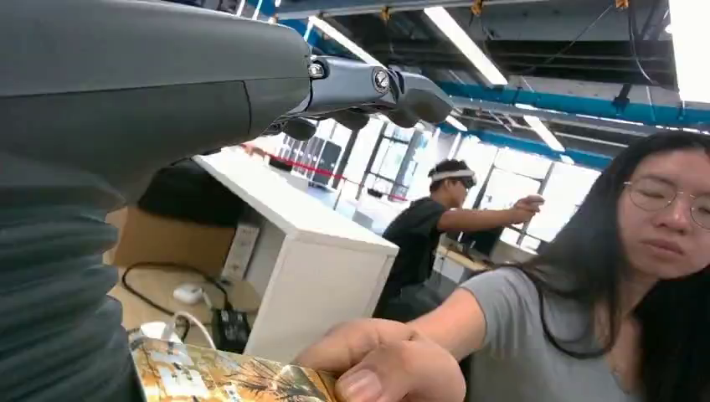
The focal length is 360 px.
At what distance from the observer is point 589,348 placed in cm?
53.7
